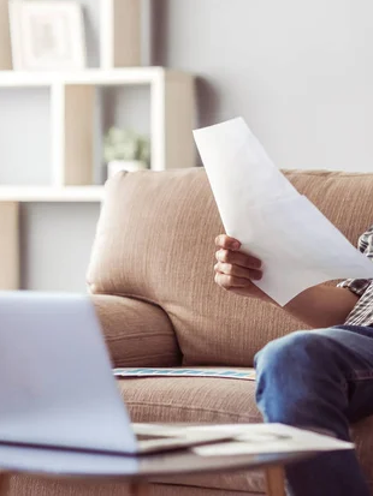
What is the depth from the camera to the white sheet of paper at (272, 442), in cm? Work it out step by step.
Edge pixels: (192, 449), (353, 443)
Actual size across the line of sight ≈ 22.1 cm
Size in pixels = √((353 − 192)² + (449 − 443)²) = 161 px
Focal length ≈ 2000 px
Distance from the camera = focal length × actual size ÷ size in pixels = 2000 × 22.1 ÷ 161 = 274.5 cm
